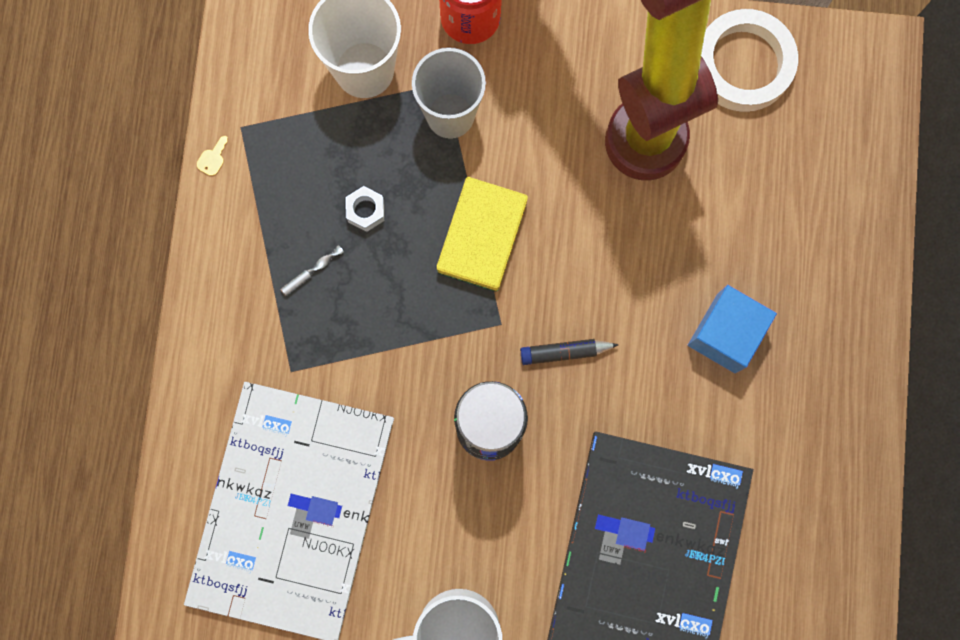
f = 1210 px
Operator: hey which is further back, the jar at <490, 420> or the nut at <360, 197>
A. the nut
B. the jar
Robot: A
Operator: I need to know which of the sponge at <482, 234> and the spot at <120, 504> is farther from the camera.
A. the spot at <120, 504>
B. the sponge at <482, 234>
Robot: A
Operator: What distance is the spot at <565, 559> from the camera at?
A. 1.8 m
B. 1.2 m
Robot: B
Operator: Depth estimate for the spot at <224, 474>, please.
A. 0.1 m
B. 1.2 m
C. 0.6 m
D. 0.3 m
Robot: B
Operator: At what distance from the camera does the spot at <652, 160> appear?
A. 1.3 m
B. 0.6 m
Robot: A
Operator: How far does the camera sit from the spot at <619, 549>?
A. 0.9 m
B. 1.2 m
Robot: B
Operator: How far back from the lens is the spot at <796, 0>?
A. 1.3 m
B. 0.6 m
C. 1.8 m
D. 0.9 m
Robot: C
